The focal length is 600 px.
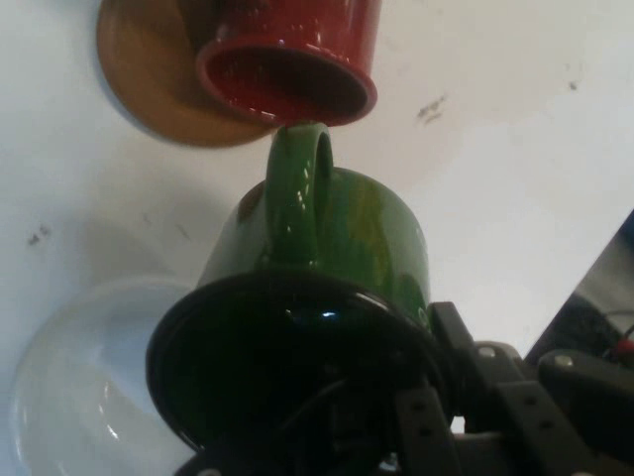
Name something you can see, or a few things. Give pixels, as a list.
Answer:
- green mug (326, 242)

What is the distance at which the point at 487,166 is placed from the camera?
41.2 cm

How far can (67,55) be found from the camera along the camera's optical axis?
0.401 meters

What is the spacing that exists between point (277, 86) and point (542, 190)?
0.633 ft

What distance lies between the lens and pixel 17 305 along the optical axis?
1.261 ft

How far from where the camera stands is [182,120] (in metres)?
0.390

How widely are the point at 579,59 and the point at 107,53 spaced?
1.051 ft

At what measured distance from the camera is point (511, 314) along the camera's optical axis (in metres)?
0.407

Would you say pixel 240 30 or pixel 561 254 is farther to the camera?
pixel 561 254

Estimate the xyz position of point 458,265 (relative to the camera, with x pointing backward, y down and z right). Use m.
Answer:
(-0.407, 0.019, 0.095)

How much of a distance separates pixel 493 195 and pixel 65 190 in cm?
28.4

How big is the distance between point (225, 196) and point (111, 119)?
9.0 cm

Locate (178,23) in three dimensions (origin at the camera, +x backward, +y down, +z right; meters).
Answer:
(-0.394, -0.140, -0.091)

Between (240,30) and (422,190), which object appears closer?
(240,30)

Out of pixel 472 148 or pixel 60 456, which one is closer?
pixel 60 456

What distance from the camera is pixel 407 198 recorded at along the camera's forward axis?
40.7 cm

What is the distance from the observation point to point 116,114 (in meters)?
0.399

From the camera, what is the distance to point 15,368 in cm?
38.1
